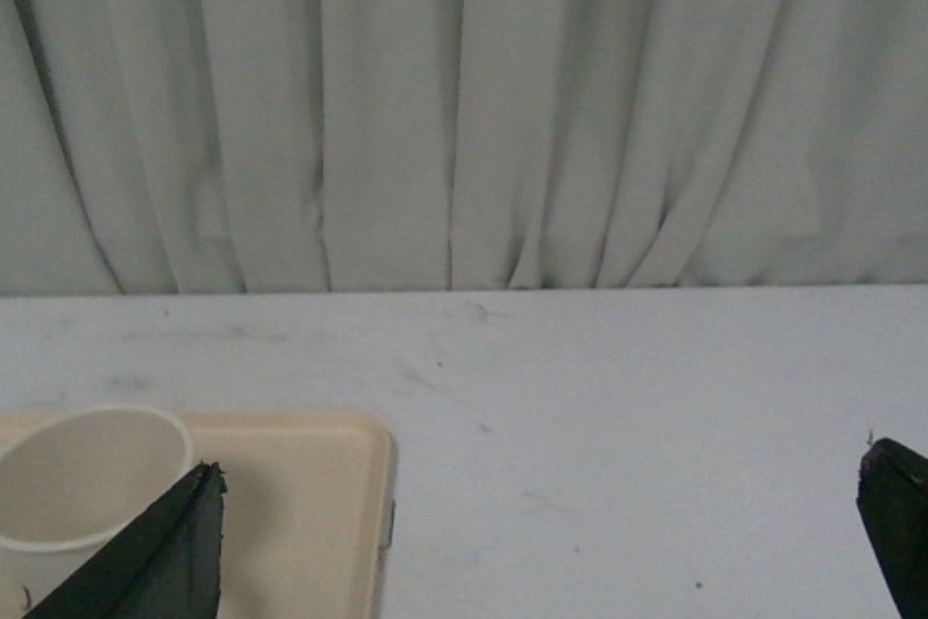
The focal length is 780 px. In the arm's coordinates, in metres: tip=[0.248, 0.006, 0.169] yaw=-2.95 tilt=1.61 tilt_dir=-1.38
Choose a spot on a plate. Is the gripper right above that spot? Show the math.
Plate: pixel (320, 580)
Where the gripper would land: below the image
Gap right in the image ≈ -0.079 m
Gap up in the image ≈ 0.209 m
Image right, in the arm's axes = (cos(yaw), sin(yaw)) = (cos(-2.95), sin(-2.95)) = (-0.982, -0.190)
Image up, in the arm's axes = (-sin(yaw), cos(yaw)) = (0.190, -0.982)
Move = gap right × image right + gap up × image up = -0.079 × (-0.982, -0.190) + 0.209 × (0.190, -0.982) = (0.117, -0.190) m
New position = tip + move = (0.248, 0.006) + (0.117, -0.190) = (0.365, -0.184) m
Distance to move = √(0.117² + (-0.190)²) = 0.223 m
Lined up (within 0.02 m)? 0.223 ≥ 0.02, so no
